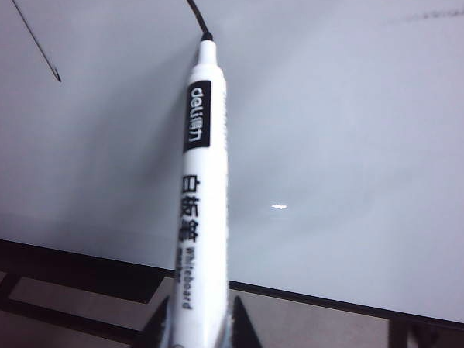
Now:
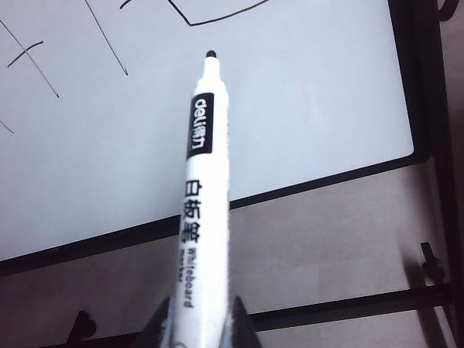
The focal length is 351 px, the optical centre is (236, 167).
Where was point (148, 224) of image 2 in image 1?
[87, 257]
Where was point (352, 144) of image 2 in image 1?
[428, 288]
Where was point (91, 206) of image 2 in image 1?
[7, 217]
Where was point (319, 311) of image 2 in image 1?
out of view
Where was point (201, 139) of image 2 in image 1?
moved
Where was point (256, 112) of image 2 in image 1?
[288, 207]
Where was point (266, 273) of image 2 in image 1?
hidden
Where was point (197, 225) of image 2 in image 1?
moved
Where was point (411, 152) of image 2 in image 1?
out of view
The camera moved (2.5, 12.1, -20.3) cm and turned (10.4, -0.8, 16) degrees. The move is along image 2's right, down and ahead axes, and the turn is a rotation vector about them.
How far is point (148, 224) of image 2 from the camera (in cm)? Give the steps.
In image 1: (87, 257)
Lens distortion: small
Without the rotation = (87, 257) rotated by (-10.4, 0.8, -16) degrees = (123, 369)
Parallax in y = 369 - 224 = 145 px
Pixels from centre = 369 - 167 = 202 px
Depth = (focal length * move down - pixels from centre * move ahead) / parallax = (351 * 12.1 - 202 * (-20.3)) / 145 = (4247.1 - (-4100.6)) / 145 = 8347.7 / 145 = 57.6 cm
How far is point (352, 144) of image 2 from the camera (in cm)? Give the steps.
In image 1: (428, 288)
Lens distortion: small
Without the rotation = (428, 288) rotated by (-10.4, 0.8, -16) degrees = (485, 300)
Parallax in y = 300 - 144 = 156 px
Pixels from centre = 300 - 167 = 133 px
Depth = (focal length * move down - pixels from centre * move ahead) / parallax = (351 * 12.1 - 133 * (-20.3)) / 156 = (4247.1 - (-2699.9)) / 156 = 6947 / 156 = 44.5 cm
